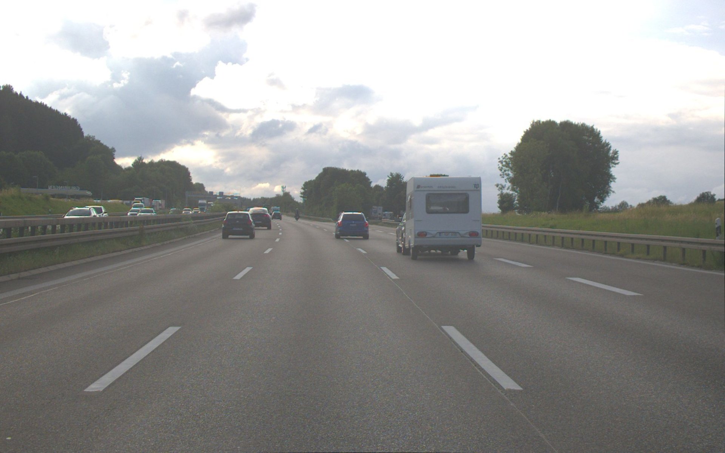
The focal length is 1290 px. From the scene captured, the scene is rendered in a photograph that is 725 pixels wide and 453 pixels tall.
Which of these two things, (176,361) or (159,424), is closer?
(159,424)

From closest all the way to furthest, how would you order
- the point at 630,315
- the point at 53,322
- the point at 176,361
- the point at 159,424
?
the point at 159,424 < the point at 176,361 < the point at 53,322 < the point at 630,315

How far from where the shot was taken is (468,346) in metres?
14.2

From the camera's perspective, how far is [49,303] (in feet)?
66.7

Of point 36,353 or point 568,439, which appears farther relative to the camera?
point 36,353

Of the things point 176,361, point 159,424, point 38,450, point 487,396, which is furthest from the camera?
point 176,361

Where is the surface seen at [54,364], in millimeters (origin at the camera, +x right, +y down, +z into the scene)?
(-2971, 1375, 12575)

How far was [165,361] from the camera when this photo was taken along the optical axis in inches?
504

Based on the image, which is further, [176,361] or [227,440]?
[176,361]

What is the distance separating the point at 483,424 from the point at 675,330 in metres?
7.76

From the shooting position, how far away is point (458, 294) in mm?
22966

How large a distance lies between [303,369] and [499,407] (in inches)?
111

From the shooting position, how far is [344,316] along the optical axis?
60.0 ft

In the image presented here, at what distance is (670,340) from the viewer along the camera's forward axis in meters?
15.0

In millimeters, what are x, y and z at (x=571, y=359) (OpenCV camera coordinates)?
(2154, 1389, 13170)

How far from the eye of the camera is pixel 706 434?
8.76m

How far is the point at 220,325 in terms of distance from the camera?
16.6 metres

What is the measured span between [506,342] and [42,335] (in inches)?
216

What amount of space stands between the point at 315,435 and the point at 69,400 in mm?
2506

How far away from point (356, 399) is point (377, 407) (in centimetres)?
42

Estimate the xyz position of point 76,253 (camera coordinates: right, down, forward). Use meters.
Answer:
(-7.65, 0.83, 34.84)

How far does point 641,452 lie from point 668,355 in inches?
222

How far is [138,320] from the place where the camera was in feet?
57.4
